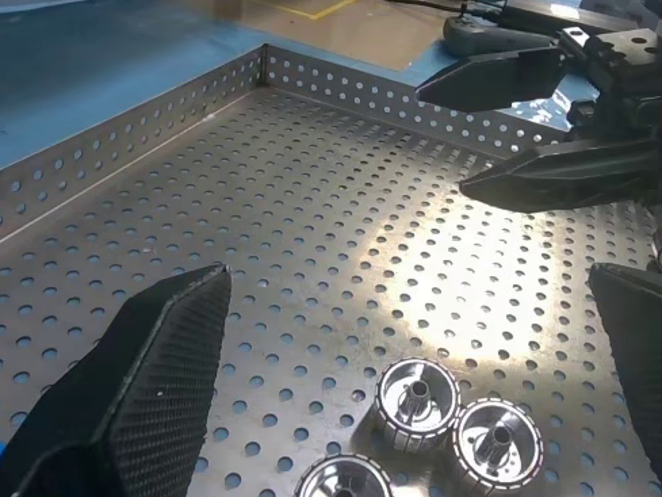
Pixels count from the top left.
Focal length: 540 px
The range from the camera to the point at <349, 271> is 12.0 inches.
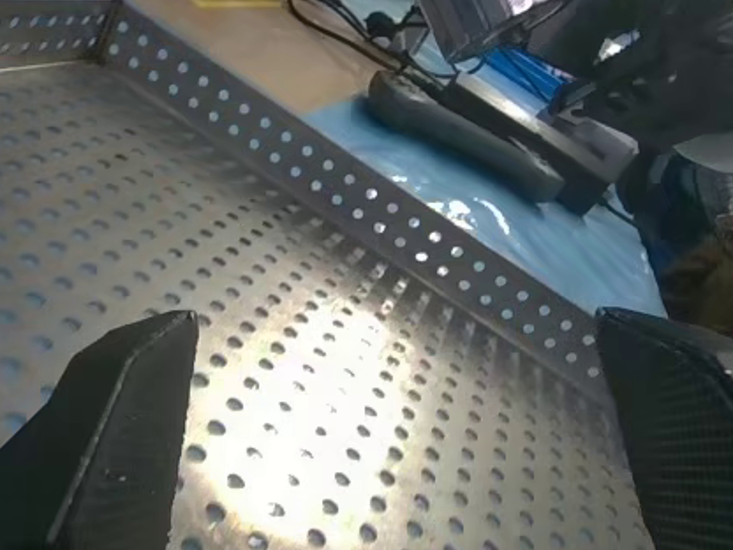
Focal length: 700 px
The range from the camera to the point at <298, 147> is 15.4 inches.
